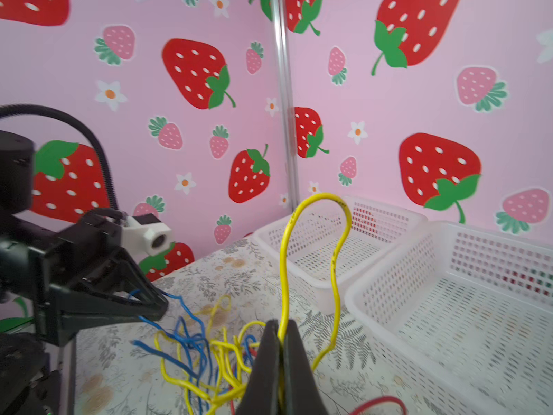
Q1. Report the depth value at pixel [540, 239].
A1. 434 millimeters

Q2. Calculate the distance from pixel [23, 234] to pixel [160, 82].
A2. 512 millimeters

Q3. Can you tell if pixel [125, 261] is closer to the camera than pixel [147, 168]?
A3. yes

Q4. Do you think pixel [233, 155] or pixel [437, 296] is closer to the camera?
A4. pixel [437, 296]

